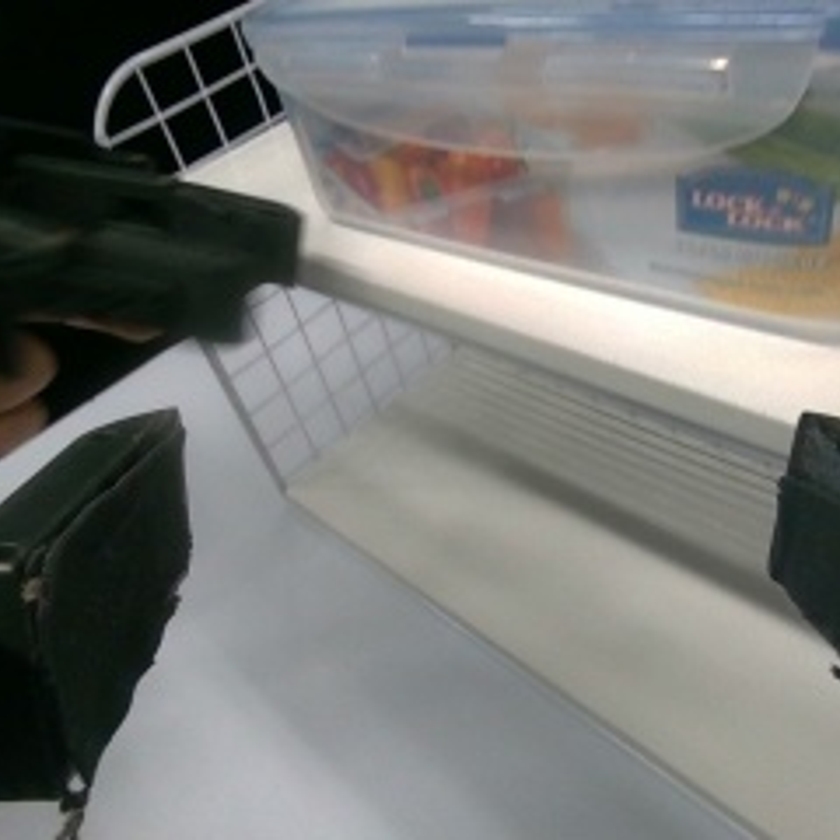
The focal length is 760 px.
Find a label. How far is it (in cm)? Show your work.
Position in the image: (747, 204)
Opposite edges: (675, 197), (832, 214)
Apparent size = √((832 - 675)² + (214 - 197)²) = 158 px
Actual size ≈ 2.8 cm
Distance from the camera = focal length · actual size / apparent size = 760 · 2.8 / 158 = 13.5 cm
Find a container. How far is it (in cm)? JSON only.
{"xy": [659, 148], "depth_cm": 14.7}
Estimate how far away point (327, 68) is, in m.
0.189
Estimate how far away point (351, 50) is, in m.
0.181
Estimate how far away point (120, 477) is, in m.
0.069
